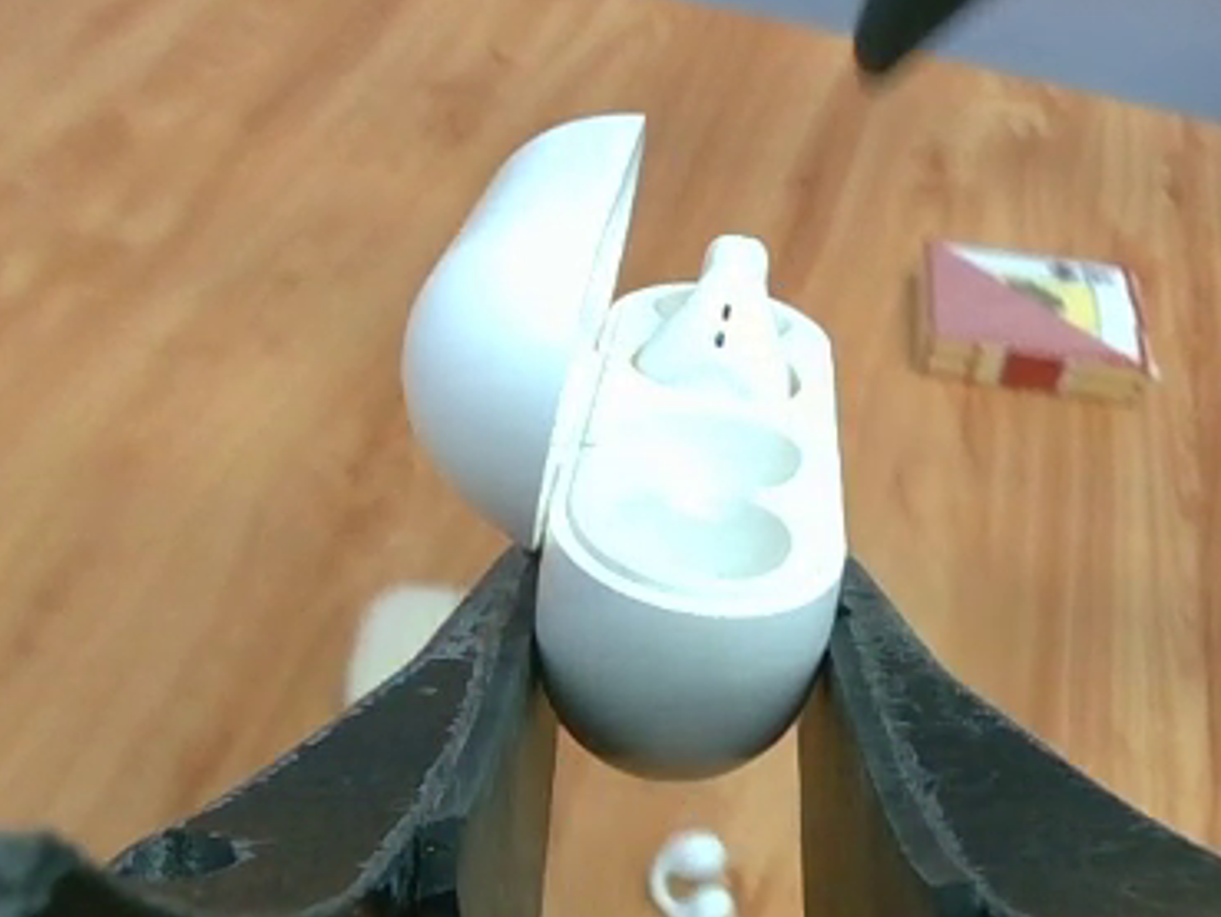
**For a two-finger grasp, how wide is the small box at [1027, 319]? (in centimeters) Leave out the unit.**
9.5

**Is the lid at [511, 309] nearer the camera than the small box at [1027, 319], or is it the reverse?**
lid

**How much distance lies between the lid at [511, 309] and the white charging case at [666, 484], point to point? (in centimeters) Leave out the unit.**
2.1

**Where along the depth axis is the white charging case at [666, 484], counting from the camera? (in centimeters) Leave out the unit.**
11.9

